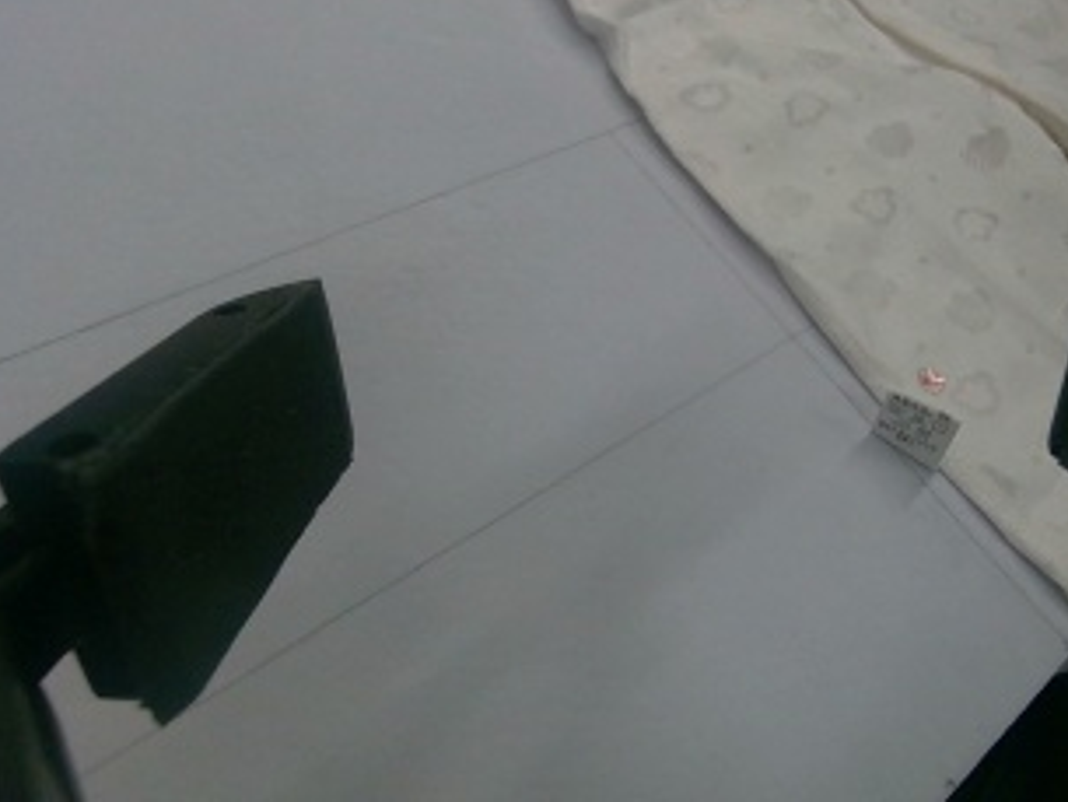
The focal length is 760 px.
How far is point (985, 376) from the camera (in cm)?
22.4
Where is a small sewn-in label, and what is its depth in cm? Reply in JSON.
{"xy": [915, 429], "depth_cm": 19.7}
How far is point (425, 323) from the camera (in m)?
0.198
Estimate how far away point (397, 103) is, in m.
0.236
